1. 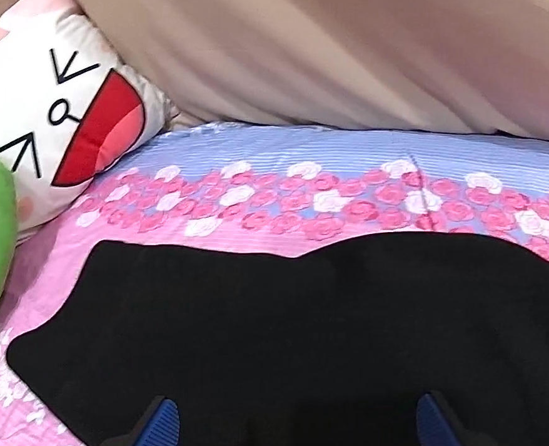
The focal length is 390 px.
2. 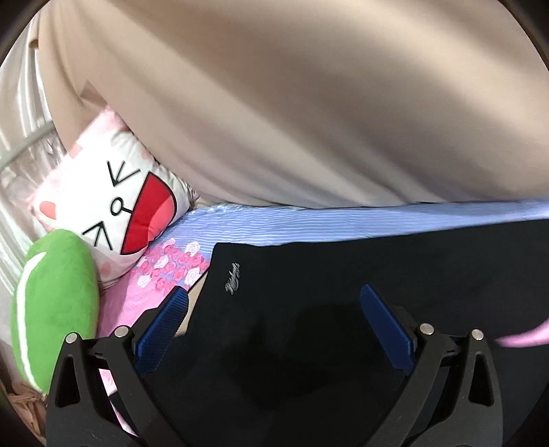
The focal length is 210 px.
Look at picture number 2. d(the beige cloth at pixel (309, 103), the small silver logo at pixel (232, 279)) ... 22.9 cm
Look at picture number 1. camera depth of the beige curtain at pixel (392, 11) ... 30.5 cm
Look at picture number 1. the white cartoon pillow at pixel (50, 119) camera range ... 44.8 cm
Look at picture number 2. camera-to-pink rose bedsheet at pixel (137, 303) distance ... 29.8 cm
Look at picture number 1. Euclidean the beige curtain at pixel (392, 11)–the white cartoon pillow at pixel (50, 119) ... 43.2 cm
